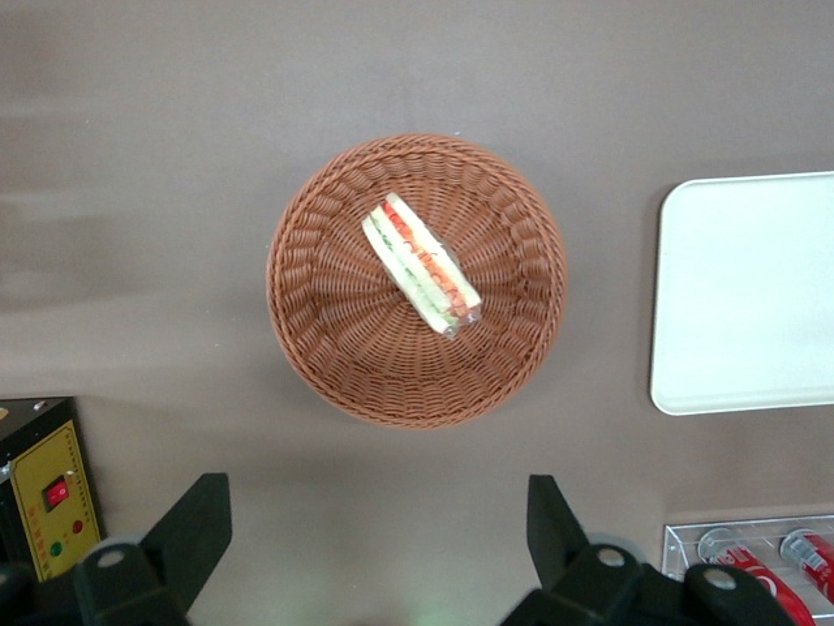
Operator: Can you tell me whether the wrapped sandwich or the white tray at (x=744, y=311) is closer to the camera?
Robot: The wrapped sandwich.
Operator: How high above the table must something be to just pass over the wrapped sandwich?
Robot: 0.130 m.
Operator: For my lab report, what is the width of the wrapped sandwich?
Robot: 0.052 m.
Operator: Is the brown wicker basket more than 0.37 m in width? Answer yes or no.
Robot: No.
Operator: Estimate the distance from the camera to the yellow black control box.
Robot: 0.525 m.
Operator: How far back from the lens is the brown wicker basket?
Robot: 0.545 m.
